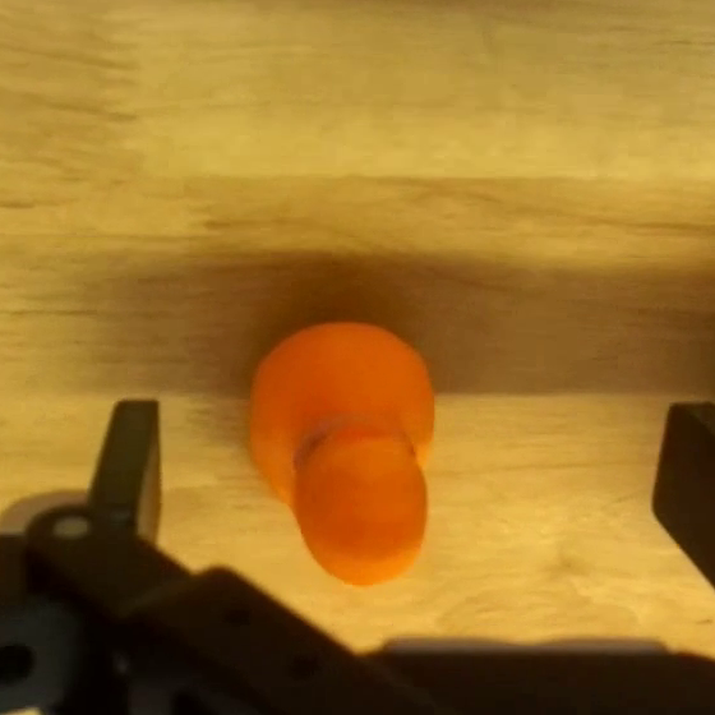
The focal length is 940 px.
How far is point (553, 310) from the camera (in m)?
0.19
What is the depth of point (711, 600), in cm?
23.5
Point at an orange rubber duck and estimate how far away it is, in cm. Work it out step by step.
Location: (340, 416)
Endpoints: (342, 323), (342, 580)
Apparent size = 580 - 323 = 257 px
Physical size ≈ 4.8 cm
Distance = focal length × physical size / apparent size = 940 × 4.8 / 257 = 17.6 cm
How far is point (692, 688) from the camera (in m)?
0.09
